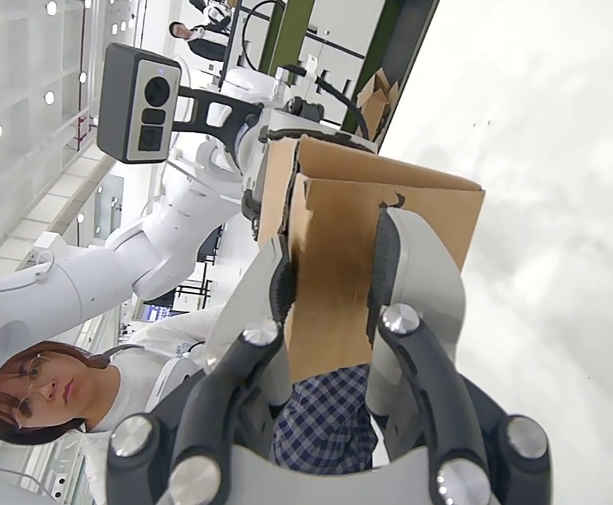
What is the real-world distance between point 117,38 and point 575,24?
23.090 ft

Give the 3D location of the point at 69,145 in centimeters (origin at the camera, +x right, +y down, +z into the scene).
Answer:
(-369.3, -165.4, 572.0)

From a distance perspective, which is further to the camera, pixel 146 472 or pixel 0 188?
pixel 0 188

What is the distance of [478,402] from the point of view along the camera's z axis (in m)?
0.07

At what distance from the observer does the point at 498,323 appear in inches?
12.57

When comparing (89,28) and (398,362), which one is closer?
(398,362)

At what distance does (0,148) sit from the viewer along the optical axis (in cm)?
465.5

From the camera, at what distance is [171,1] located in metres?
5.39

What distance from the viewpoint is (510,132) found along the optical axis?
33.0 cm

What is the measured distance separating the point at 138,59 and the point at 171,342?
0.75 metres

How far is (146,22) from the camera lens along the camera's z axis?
18.093ft

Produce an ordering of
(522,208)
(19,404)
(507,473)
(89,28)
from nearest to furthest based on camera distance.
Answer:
(507,473), (522,208), (19,404), (89,28)

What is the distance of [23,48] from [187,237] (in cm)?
596.7

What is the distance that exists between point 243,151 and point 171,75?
0.232 feet

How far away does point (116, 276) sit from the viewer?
0.48m

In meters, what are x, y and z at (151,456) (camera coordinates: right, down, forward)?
(-0.029, 0.038, 0.068)

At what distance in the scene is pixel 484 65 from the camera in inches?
14.70

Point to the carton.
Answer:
(401, 187)
